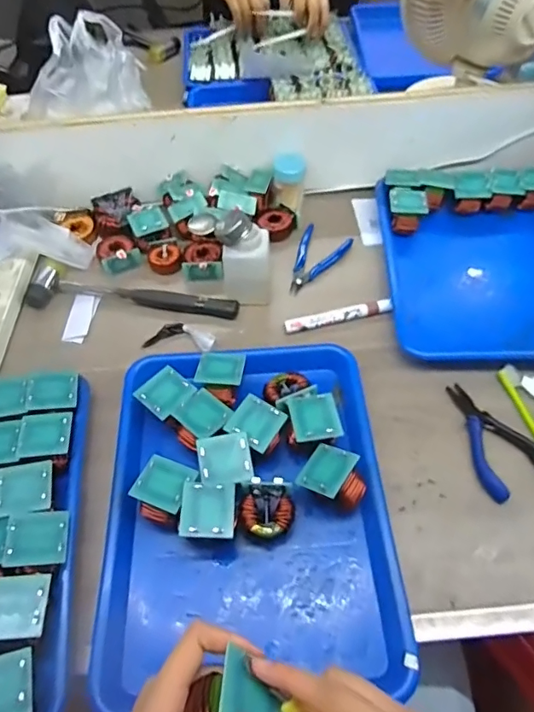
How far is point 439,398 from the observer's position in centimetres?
53.5

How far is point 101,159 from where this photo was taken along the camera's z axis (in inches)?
26.82

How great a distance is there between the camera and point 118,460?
1.561ft

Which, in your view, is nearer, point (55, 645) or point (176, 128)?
point (55, 645)

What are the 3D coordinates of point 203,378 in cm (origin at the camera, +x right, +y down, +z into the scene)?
(-6.5, 2.3, 50.8)

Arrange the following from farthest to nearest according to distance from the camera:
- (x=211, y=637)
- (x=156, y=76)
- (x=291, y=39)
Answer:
(x=156, y=76) > (x=291, y=39) > (x=211, y=637)

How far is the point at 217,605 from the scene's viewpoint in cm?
42.2

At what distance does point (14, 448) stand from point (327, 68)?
84.0 centimetres

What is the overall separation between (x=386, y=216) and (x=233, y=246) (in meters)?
0.243

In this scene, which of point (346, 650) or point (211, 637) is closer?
point (211, 637)

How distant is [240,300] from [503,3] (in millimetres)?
514

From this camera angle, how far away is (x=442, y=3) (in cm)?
71.3

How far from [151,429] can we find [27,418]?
119mm

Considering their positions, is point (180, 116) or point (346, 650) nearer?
point (346, 650)

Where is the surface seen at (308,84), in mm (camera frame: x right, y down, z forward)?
(73, -482, 896)

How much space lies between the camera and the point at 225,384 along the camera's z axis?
1.657ft

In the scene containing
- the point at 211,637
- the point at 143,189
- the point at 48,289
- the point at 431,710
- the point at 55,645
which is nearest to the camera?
the point at 211,637

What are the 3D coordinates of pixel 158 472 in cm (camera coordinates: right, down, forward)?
(-9.8, 10.5, 44.9)

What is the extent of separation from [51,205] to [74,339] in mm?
228

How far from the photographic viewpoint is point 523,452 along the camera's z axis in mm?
500

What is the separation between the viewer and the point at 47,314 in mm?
644

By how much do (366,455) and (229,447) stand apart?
0.130 m

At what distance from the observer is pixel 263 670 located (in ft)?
0.872
